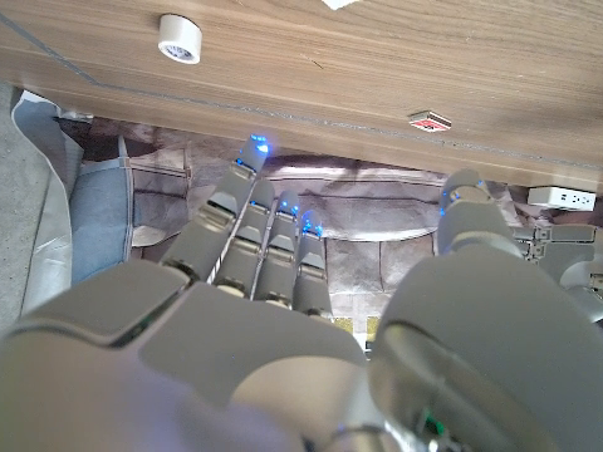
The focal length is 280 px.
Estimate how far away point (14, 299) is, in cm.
65.9
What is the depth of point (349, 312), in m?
0.785
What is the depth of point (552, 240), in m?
0.384
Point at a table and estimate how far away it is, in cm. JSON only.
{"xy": [397, 50], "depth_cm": 28.3}
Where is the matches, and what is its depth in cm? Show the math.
Pixel: (429, 122)
Edges: (410, 121), (450, 121)
Span in the image = 450 - 410 = 40 px
Actual span ≈ 6.1 cm
Depth = focal length × actual span / span in the image = 280 × 6.1 / 40 = 42.7 cm
